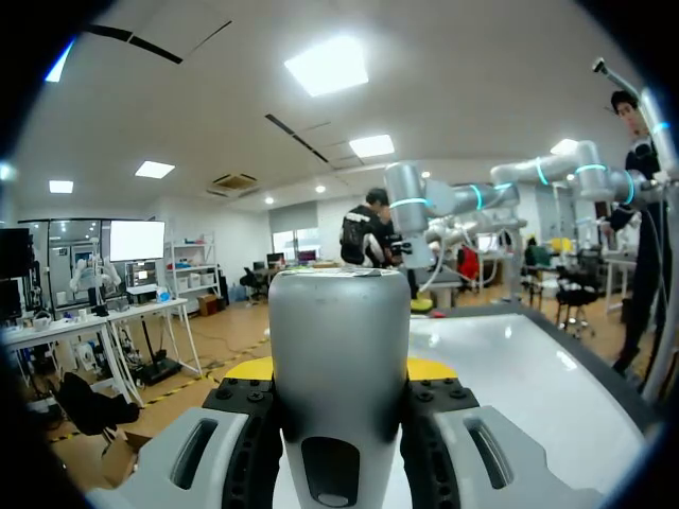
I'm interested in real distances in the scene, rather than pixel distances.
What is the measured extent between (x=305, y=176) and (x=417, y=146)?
2.21 metres

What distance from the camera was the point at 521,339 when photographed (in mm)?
421

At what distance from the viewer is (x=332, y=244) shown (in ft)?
17.14

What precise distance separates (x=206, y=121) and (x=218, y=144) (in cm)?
59.6

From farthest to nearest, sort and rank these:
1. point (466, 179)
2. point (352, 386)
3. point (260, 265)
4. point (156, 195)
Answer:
point (260, 265) > point (466, 179) > point (156, 195) > point (352, 386)

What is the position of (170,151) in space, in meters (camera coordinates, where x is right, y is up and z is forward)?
(-2.366, 1.510, 2.076)

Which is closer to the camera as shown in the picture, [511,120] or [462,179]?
[511,120]

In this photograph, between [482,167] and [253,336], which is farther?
[482,167]

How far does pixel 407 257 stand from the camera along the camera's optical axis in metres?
0.56

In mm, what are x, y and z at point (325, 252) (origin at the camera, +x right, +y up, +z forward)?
(-461, 220, 5276)

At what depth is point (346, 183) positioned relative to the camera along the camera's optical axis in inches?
180.44

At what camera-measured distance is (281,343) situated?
70 mm

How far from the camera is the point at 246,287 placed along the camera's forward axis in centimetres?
516.8

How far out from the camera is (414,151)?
3.31m

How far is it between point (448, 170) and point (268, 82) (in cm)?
380.6

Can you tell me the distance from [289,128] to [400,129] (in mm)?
1494

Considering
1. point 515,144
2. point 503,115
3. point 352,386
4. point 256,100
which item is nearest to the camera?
point 352,386

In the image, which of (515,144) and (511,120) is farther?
(515,144)

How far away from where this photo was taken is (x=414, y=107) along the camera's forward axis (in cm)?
210.4

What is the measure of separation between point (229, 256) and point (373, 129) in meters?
4.17

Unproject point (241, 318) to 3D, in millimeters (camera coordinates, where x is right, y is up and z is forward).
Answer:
(-1807, -986, 3555)

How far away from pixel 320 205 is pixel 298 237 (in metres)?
0.95

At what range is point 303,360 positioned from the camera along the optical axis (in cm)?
6.6
